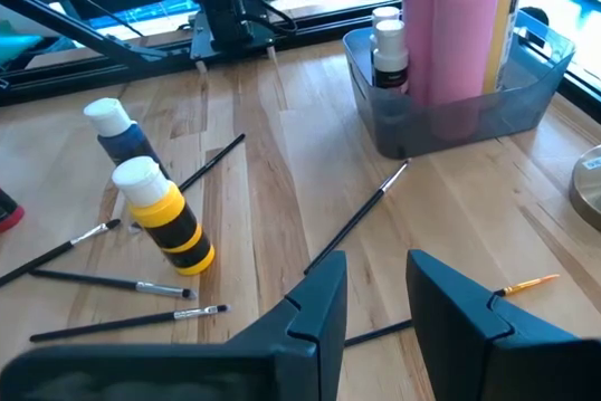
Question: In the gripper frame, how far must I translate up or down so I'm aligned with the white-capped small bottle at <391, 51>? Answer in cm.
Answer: up 6.8 centimeters

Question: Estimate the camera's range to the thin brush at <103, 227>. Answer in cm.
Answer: 32.9 centimeters

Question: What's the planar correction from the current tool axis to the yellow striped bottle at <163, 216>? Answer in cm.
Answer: left 13.5 centimeters, down 3.8 centimeters

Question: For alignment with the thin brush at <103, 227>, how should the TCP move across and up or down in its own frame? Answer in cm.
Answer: left 23.5 centimeters, down 8.2 centimeters

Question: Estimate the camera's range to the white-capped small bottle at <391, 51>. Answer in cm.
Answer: 33.1 centimeters

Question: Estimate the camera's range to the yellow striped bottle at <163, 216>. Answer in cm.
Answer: 24.2 centimeters

